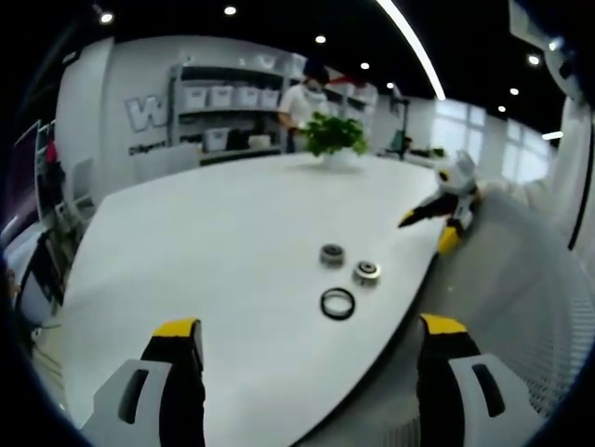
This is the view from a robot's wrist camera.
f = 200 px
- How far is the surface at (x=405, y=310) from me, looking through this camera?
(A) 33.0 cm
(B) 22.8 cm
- (B) 22.8 cm
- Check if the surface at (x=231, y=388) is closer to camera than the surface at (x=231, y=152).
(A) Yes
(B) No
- (A) Yes
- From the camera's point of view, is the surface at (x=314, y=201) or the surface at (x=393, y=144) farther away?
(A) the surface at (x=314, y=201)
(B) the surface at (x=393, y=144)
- (B) the surface at (x=393, y=144)
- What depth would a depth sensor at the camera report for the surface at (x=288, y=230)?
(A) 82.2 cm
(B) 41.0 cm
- (B) 41.0 cm
